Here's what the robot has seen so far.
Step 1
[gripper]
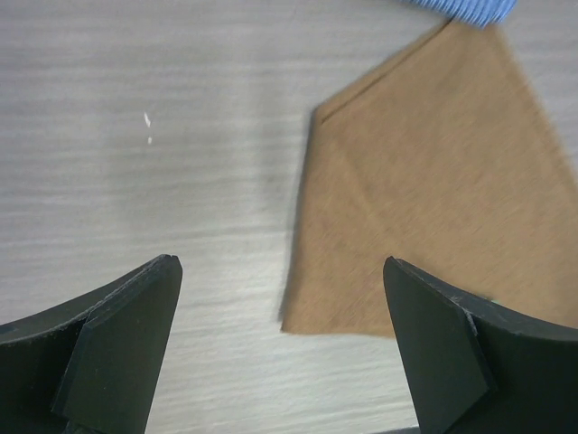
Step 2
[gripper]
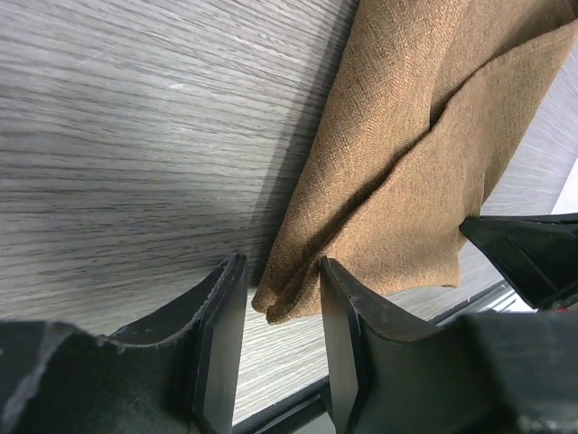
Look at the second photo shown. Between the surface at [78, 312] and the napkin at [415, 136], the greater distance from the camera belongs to the napkin at [415, 136].
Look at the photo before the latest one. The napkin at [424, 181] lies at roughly 351 mm from the camera.
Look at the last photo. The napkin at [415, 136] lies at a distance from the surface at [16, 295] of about 188 mm.
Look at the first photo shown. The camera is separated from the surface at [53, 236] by 310 mm.
